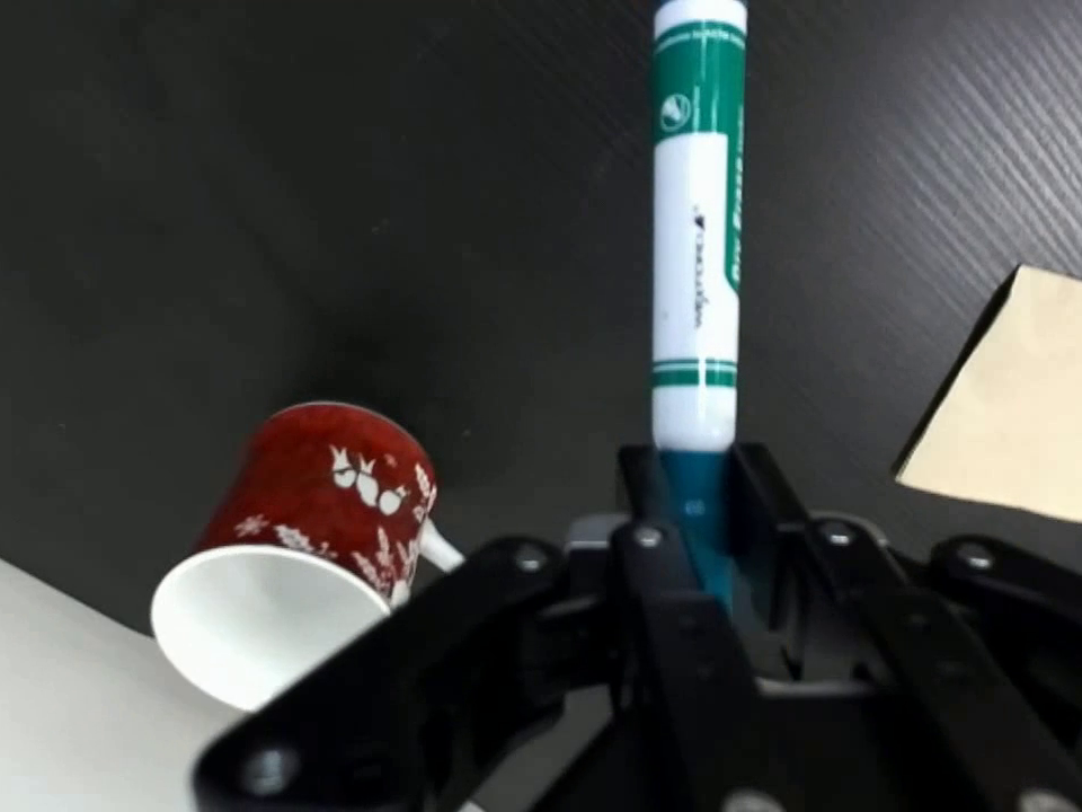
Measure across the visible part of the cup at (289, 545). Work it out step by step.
Actual span ~ 12.6 cm
Endpoints: (158, 642), (422, 448)
Apparent span = sqrt((422 - 158)**2 + (642 - 448)**2) = 328 px
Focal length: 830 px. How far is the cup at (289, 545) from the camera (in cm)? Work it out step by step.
Depth = focal length * actual span / apparent span = 830 * 12.6 / 328 = 31.9 cm
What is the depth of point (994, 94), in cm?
28.7
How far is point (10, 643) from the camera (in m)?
0.487
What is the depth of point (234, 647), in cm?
32.0
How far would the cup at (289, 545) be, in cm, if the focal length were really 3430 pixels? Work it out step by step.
Depth = focal length * actual span / apparent span = 3430 * 12.6 / 328 = 131.8 cm
